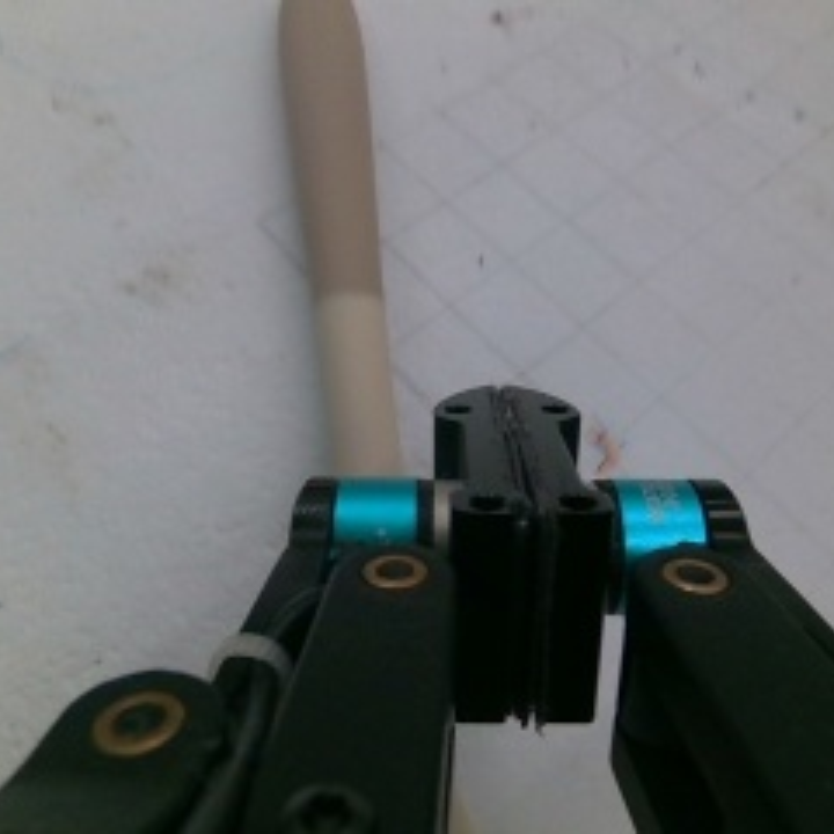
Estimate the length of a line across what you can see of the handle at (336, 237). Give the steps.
Real size ≈ 1.7 cm
Edges: (303, 241), (376, 234)
Size in the image = √((376 - 303)² + (241 - 234)²) = 73 px
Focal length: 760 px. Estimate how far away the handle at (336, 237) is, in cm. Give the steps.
Depth = focal length · real size / size in the image = 760 · 1.7 / 73 = 17.7 cm
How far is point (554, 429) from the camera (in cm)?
8.9
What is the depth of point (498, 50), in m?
0.212
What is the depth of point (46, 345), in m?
0.164
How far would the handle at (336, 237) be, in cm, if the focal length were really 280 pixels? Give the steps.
Depth = focal length · real size / size in the image = 280 · 1.7 / 73 = 6.5 cm
